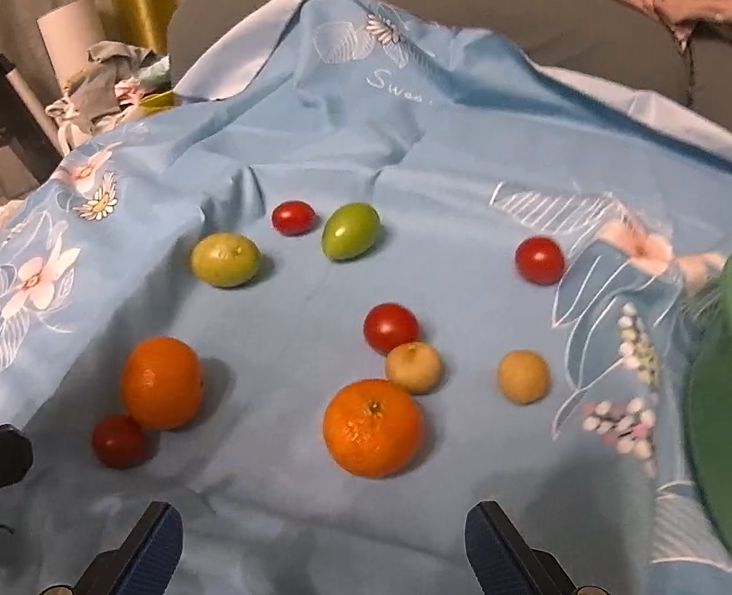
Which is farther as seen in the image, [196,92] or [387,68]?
[196,92]

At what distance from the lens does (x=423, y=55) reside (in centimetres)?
48.9

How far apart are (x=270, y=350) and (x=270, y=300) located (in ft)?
0.137

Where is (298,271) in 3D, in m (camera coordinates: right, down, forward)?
(-0.044, -0.017, 0.292)

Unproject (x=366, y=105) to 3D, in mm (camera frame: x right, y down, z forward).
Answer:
(4, -229, 496)

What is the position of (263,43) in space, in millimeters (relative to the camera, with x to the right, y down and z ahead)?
(-133, -373, 559)

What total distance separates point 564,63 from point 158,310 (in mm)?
530

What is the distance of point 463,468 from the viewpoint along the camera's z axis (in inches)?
7.27

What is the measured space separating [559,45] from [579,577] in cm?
56.5

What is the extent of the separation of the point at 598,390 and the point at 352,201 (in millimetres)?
192

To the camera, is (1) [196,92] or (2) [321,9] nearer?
(2) [321,9]

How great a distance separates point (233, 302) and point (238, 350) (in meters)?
0.043

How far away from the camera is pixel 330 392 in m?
0.220

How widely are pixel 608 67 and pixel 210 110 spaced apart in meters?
0.497

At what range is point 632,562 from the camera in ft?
0.392

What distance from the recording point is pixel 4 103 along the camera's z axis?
0.907m

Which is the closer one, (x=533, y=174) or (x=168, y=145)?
(x=533, y=174)

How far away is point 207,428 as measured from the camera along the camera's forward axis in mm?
205

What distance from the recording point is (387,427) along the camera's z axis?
6.70 inches

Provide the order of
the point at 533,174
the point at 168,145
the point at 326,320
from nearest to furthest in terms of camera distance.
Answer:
the point at 326,320 → the point at 533,174 → the point at 168,145

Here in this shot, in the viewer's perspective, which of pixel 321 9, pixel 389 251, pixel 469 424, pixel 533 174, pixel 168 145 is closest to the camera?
pixel 469 424

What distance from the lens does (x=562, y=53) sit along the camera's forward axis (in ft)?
1.527

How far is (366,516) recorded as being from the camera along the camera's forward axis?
16.9 cm
